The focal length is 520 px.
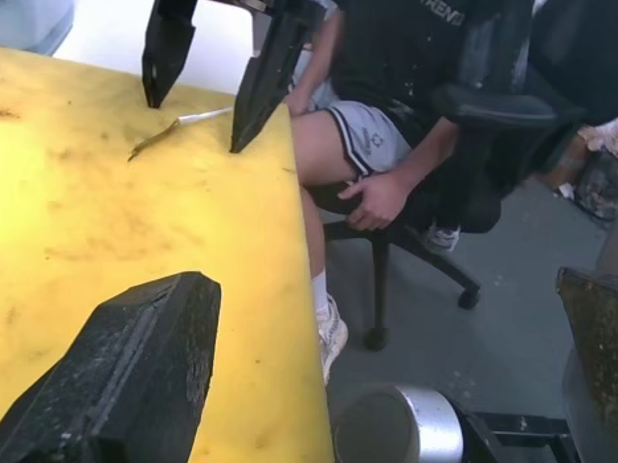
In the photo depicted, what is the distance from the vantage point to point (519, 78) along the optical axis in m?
0.867

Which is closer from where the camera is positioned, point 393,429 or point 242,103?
point 242,103

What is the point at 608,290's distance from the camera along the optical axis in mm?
84

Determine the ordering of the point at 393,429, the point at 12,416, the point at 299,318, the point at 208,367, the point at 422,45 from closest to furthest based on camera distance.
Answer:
the point at 12,416 → the point at 208,367 → the point at 299,318 → the point at 393,429 → the point at 422,45

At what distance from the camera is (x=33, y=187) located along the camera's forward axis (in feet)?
0.756

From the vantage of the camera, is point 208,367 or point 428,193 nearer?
point 208,367

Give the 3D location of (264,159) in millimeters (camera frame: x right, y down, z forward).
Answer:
(-25, -40, 291)

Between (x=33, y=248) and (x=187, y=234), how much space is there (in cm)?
5.9

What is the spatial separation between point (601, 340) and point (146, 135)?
0.247 meters

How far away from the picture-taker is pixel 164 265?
215 millimetres

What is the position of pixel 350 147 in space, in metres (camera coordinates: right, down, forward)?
(0.072, -0.148, 0.913)

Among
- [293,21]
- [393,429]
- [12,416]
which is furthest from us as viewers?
[393,429]

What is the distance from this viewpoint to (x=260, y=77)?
267 mm

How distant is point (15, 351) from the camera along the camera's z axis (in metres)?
0.170

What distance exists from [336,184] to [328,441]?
30.71 inches

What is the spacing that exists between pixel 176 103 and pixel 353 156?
62.7 centimetres

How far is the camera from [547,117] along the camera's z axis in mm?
846

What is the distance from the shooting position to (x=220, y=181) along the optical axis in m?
0.266

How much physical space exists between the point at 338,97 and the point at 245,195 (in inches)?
31.30

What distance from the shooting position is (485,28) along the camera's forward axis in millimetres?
842

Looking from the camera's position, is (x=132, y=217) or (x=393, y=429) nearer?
(x=132, y=217)

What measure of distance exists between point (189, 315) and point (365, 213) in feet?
2.790

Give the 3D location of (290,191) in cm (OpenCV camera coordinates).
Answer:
(-1.0, -2.1, 27.5)
